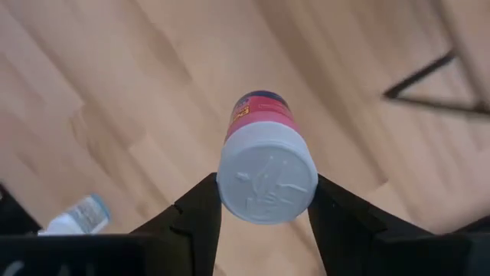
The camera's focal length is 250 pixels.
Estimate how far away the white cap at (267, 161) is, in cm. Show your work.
Real size: about 3.8 cm
Endpoints: (267, 122), (267, 223)
Size in pixels = 223 - 122 = 101 px
Depth = focal length * real size / size in pixels = 250 * 3.8 / 101 = 9.4 cm
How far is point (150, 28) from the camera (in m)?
0.301
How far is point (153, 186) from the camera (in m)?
0.356
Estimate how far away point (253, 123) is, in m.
0.098
